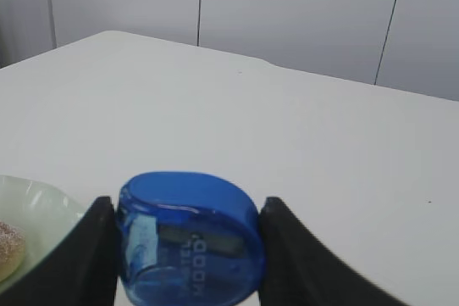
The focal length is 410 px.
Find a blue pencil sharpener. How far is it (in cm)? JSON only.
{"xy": [192, 255], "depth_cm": 10.5}
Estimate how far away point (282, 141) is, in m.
0.580
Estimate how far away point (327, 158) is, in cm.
54.2
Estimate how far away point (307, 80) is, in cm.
78.2
